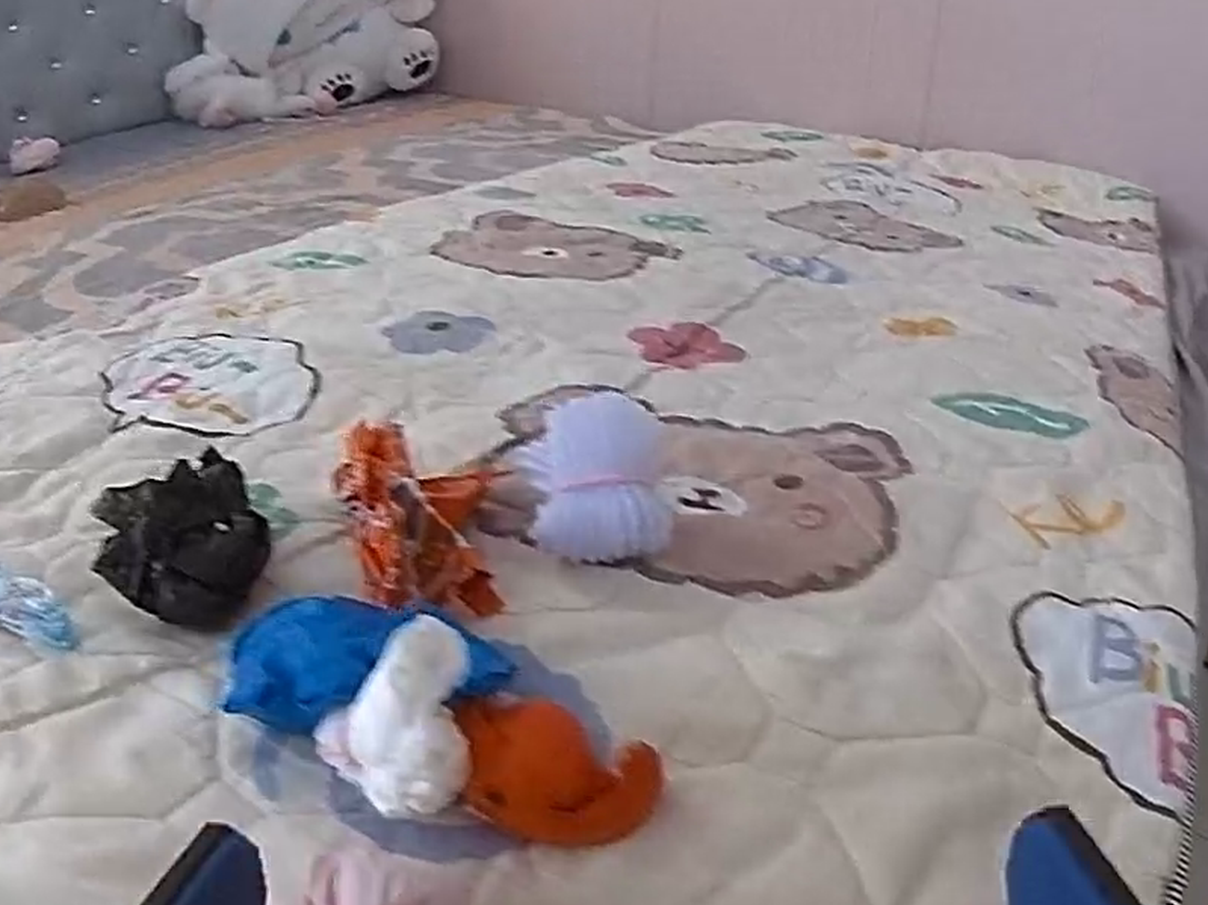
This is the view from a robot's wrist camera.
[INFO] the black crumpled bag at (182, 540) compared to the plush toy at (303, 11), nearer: black crumpled bag
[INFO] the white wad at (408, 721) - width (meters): 0.040
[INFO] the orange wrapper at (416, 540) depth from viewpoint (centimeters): 37.3
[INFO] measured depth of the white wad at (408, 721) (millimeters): 243
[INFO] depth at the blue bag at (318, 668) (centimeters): 28.7
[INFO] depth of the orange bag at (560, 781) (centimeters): 27.6
